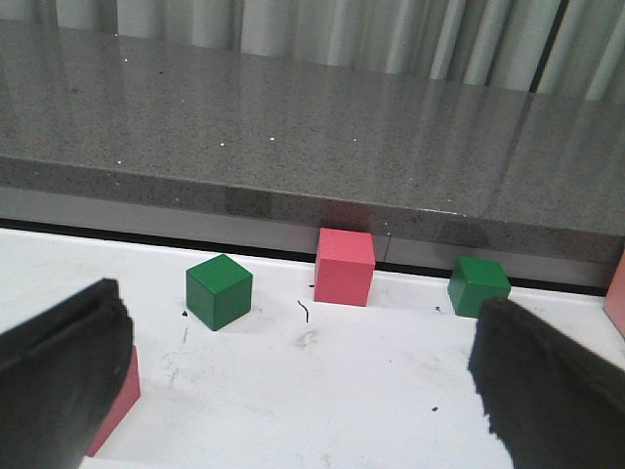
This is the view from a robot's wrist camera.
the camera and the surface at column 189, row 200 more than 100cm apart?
Nope
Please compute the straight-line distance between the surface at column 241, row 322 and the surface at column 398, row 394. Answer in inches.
6.6
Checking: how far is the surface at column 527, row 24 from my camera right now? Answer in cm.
106.0
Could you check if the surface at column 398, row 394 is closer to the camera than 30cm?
Nope
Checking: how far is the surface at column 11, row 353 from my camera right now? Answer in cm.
6.7
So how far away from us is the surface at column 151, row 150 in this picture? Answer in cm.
59.2
